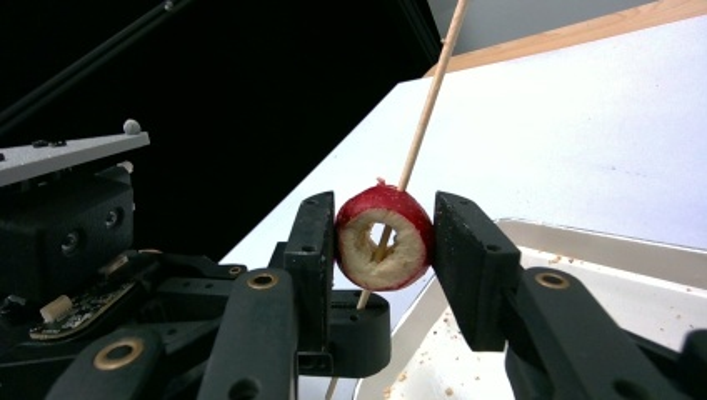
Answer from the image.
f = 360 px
From the camera, how far is the red cored fruit at (x=359, y=250)?
Options: 269 mm | 89 mm | 51 mm | 155 mm
-> 89 mm
Checking: how far is the spot at (x=639, y=19) from the red cored fruit at (x=359, y=250)?
Options: 1005 mm | 432 mm | 659 mm
-> 432 mm
distance camera the spot at (x=639, y=19)
Options: 613 mm | 355 mm | 206 mm
-> 355 mm
Verify: the spot at (x=77, y=292) has smaller depth from the camera than the spot at (x=541, y=275).
Options: Yes | No
-> No
Along the viewing direction, how far away is the spot at (x=672, y=159)?
Options: 96 mm | 445 mm | 957 mm | 207 mm
-> 207 mm
Can you estimate how far the spot at (x=449, y=100) is from the spot at (x=77, y=292)?
Options: 196 mm | 871 mm | 413 mm | 1833 mm
-> 413 mm
is the spot at (x=97, y=322) nearer to camera compared to the spot at (x=394, y=155)
Options: Yes | No
-> Yes
